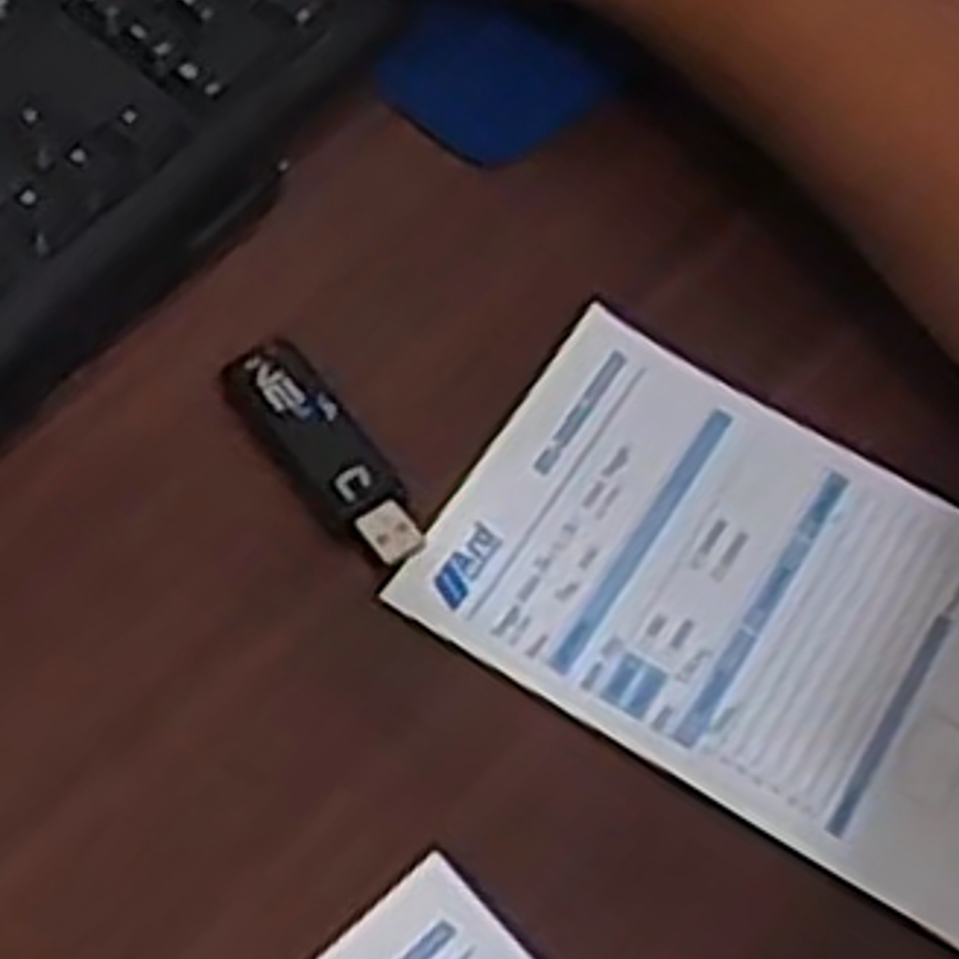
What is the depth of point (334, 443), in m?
0.476
